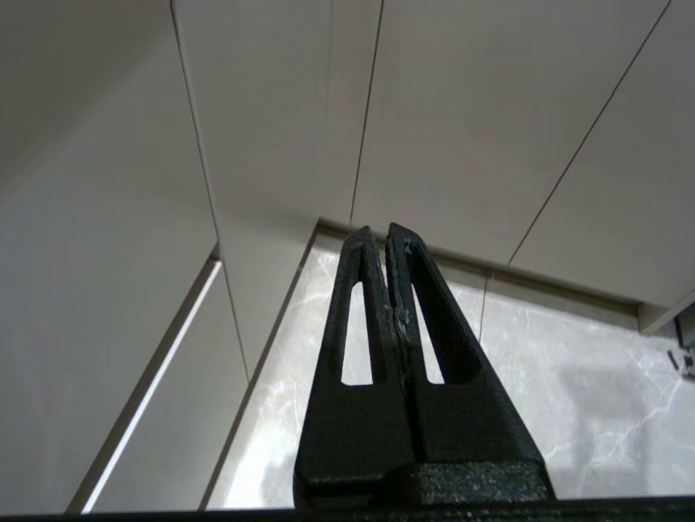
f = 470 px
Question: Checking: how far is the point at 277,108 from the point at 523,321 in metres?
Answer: about 0.724 m

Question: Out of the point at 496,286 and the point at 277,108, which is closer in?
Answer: the point at 277,108

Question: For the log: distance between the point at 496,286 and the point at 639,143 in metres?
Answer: about 0.452 m

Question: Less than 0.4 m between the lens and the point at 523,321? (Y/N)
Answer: N

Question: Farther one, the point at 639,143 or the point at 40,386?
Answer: the point at 639,143

